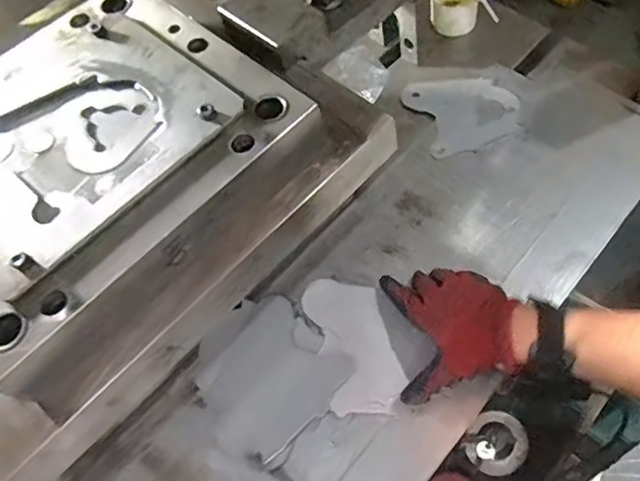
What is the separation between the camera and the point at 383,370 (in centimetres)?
53.0

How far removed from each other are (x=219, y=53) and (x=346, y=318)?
0.930 feet

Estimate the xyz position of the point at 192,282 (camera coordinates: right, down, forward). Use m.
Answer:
(-0.106, 0.036, 0.484)

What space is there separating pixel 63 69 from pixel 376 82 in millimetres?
322

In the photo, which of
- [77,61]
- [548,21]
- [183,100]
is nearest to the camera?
[183,100]

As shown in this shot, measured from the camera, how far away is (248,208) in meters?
0.479

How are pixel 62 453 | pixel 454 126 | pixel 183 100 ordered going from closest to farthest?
pixel 62 453
pixel 183 100
pixel 454 126

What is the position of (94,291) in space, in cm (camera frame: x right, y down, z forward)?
(-16.5, 3.9, 43.3)

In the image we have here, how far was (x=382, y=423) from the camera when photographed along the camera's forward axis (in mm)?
515

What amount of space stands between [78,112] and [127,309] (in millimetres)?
186

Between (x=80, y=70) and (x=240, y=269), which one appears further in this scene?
(x=80, y=70)

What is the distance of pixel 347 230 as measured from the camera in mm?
642

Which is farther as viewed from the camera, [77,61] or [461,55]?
[461,55]

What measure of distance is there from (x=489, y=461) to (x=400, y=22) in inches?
21.93

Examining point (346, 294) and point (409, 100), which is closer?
point (346, 294)

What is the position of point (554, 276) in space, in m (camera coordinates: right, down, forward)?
(0.263, 0.040, 0.563)

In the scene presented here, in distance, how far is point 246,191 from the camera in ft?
1.560

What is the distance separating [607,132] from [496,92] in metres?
0.154

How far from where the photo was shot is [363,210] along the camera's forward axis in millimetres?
651

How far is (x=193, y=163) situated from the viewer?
472 millimetres

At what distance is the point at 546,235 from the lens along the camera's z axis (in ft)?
1.912

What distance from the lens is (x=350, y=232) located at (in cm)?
64.1

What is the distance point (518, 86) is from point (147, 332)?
544 millimetres
